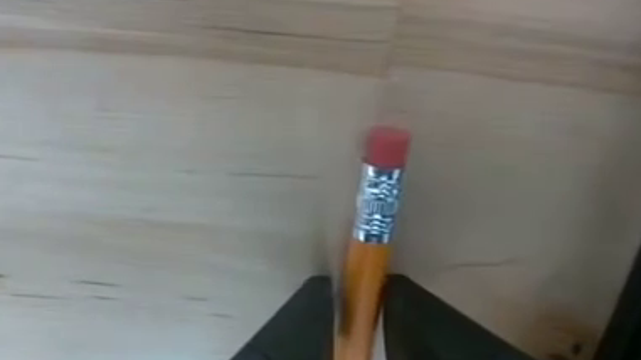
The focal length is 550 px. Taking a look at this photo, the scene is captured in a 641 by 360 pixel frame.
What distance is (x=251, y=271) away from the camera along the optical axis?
0.108m

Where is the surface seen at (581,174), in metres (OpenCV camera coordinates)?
(0.049, -0.001, 0.104)

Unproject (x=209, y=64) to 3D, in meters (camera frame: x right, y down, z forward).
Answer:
(-0.019, -0.019, 0.092)

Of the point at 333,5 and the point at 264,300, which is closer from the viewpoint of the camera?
the point at 333,5

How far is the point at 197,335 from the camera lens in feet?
0.372

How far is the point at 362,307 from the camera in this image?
106mm

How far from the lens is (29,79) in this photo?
91 mm

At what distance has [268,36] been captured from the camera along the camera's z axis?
0.297 feet

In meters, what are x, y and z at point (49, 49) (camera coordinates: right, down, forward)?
(-0.044, -0.021, 0.089)

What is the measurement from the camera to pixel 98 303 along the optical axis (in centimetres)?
10.9

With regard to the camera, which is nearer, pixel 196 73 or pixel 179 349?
pixel 196 73

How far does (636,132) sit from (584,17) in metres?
0.024

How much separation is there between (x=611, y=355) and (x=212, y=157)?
9.1 cm

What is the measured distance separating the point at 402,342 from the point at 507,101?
1.79 inches

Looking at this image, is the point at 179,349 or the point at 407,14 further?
the point at 179,349

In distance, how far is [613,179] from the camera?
105mm

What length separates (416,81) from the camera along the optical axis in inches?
3.75

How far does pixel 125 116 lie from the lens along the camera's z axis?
0.094m

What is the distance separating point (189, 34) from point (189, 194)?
0.029 metres

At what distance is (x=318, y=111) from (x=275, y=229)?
0.97 inches
